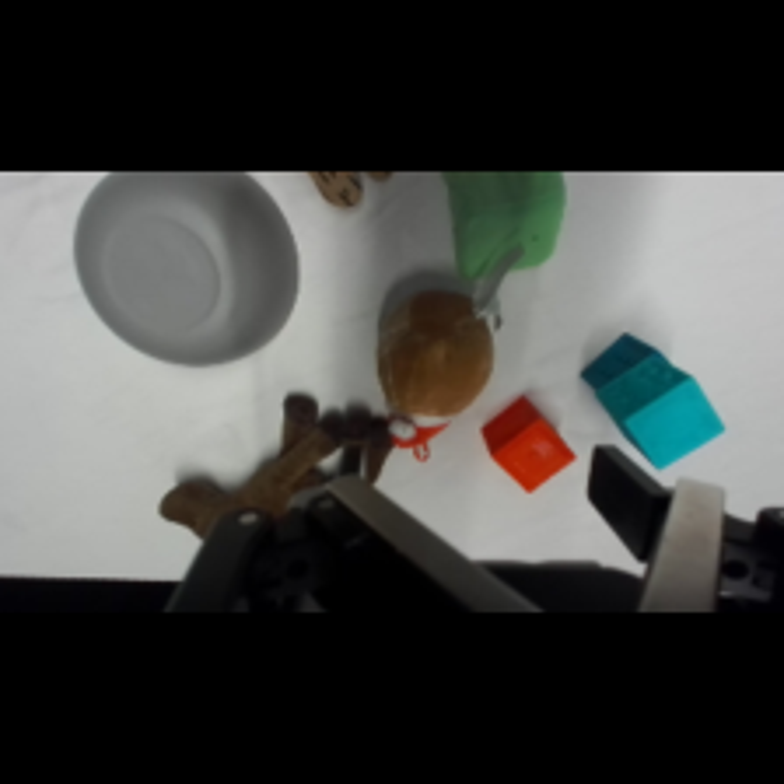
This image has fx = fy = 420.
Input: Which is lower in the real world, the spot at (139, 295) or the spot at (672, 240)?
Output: The spot at (672, 240) is lower.
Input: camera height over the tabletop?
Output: The camera is at 38.1 cm.
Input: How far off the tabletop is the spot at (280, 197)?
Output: It's 0.0 cm up.
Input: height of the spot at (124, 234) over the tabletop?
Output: Its height is 6.2 cm.
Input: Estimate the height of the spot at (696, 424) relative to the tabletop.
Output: Its height is 8.8 cm.
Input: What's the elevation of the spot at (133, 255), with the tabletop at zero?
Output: It's 6.4 cm up.
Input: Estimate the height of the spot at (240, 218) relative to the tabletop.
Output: Its height is 3.8 cm.
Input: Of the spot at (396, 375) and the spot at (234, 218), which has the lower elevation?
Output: It's the spot at (234, 218).
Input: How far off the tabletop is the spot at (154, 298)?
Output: It's 6.4 cm up.
